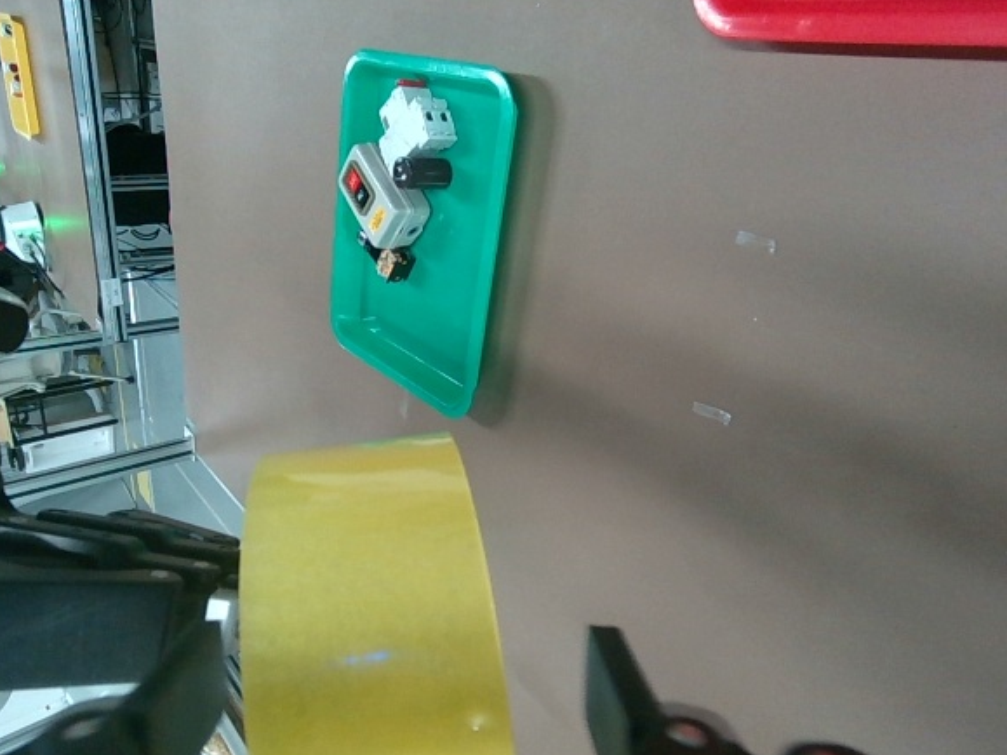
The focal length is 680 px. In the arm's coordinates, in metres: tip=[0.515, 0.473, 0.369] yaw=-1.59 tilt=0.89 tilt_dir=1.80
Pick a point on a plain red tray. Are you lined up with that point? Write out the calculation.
Plain red tray: pixel (962, 14)
Where the gripper would land if it went straight down: (917, 371)
Offset right in the image ≈ -0.009 m (measured parallel to the ground, though from here the point appears right of the landing spot)
Offset up in the image ≈ 0.187 m
Image right, in the arm's axes = (cos(yaw), sin(yaw)) = (cos(-1.59), sin(-1.59)) = (-0.019, -1.000)
Image up, in the arm's axes = (-sin(yaw), cos(yaw)) = (1.000, -0.019)
Move = offset right * image right + offset up * image up = -0.009 * (-0.019, -1.000) + 0.187 * (1.000, -0.019) = (0.187, 0.005) m
Target = tip + move = (0.515, 0.473) + (0.187, 0.005) = (0.702, 0.478) m
Distance to move = sqrt(0.187^2 + 0.005^2) = 0.187 m
Lined up (within 0.02 m)? 0.187 >= 0.02, so no
